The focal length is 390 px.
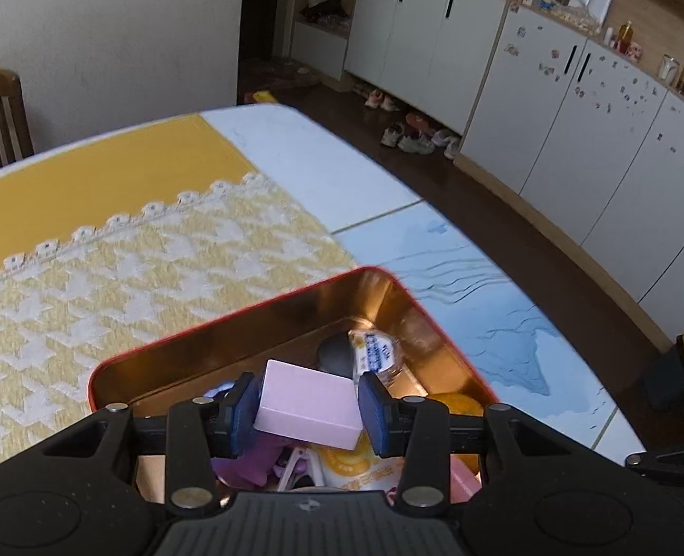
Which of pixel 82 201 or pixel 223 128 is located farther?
pixel 223 128

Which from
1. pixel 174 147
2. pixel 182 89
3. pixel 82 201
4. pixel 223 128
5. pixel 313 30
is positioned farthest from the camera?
pixel 313 30

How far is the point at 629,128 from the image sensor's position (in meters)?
1.225

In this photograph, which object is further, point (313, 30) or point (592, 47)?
point (313, 30)

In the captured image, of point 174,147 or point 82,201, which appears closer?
point 82,201

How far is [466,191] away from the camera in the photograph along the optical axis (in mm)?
1885

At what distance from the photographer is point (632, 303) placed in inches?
58.20

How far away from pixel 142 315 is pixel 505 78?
6.194 ft

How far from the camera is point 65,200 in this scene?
1.023 ft

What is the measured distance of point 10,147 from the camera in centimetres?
67.3

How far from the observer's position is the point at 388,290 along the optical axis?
0.241 metres

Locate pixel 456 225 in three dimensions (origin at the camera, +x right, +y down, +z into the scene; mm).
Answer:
(505, -228, 1670)

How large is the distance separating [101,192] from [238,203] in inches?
5.59

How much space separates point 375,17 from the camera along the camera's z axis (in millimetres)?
1951

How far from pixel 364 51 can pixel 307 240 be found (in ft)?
7.479

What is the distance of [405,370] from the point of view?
0.839 ft

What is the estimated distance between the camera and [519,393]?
27.2 centimetres

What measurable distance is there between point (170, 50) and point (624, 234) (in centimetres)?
187.8

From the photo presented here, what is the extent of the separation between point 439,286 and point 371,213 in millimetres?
103

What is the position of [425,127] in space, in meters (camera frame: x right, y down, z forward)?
(0.502, -0.887, 2.174)

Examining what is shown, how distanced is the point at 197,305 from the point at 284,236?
0.328ft

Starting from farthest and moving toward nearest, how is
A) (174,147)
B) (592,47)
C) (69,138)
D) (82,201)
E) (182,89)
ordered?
1. (592,47)
2. (182,89)
3. (69,138)
4. (174,147)
5. (82,201)

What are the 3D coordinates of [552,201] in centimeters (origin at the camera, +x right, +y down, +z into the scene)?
(100.8, -36.4, 166.2)
